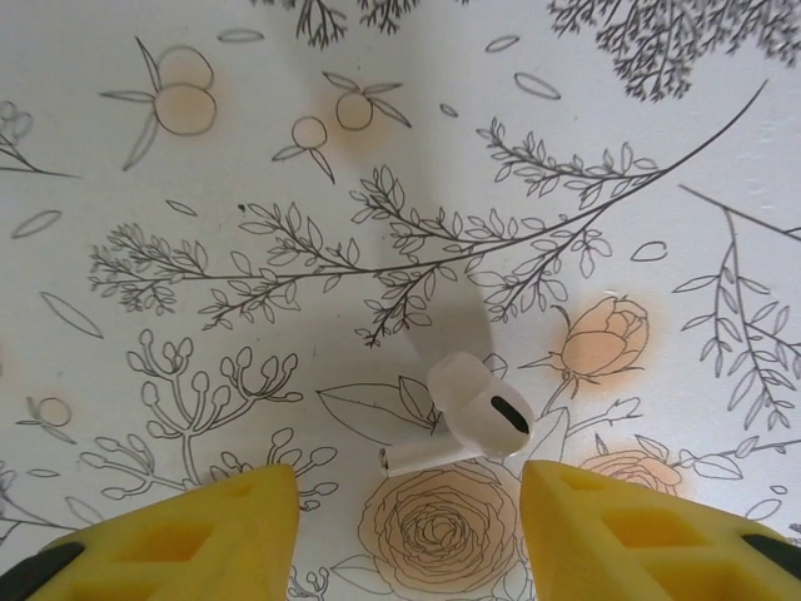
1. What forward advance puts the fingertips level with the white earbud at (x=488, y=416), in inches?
0.3 inches ahead.
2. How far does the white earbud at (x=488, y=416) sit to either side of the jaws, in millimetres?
From here, 15 millimetres to the right.
